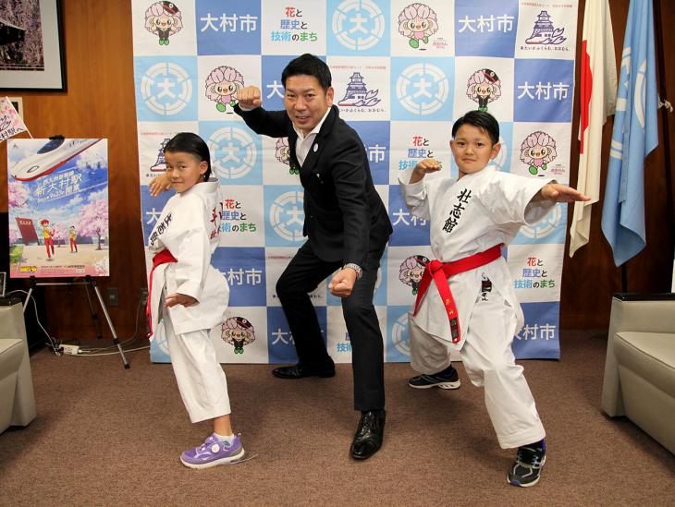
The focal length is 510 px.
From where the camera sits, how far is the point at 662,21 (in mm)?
3225

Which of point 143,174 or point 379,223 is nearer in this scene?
point 379,223

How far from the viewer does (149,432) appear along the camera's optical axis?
2.12 meters

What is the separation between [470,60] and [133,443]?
2.42 metres

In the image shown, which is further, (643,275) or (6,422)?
(643,275)

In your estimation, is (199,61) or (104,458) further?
(199,61)

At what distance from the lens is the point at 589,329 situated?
3455 millimetres

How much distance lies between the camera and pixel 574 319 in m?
3.46

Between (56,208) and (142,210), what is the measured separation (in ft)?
1.57

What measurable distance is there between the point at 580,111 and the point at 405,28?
1.24 metres

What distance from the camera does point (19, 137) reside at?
3.28m

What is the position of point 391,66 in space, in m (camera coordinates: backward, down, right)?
(-2.70, -0.98, 0.28)

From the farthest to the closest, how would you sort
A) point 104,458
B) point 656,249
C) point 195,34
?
point 656,249 > point 195,34 > point 104,458

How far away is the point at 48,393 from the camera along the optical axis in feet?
8.18

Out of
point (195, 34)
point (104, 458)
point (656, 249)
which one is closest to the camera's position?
point (104, 458)

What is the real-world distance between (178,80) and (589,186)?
2305mm

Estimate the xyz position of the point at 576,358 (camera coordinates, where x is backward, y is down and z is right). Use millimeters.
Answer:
(-2938, 602, 1365)

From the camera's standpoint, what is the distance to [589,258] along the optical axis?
11.2ft

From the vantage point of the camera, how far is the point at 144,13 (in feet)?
8.66

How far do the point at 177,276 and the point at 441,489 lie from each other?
1.14 meters

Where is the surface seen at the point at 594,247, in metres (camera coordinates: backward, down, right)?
(-3.39, -0.04, 1.69)

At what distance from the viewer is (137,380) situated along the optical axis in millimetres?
2662

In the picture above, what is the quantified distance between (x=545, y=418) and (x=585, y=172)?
4.68ft
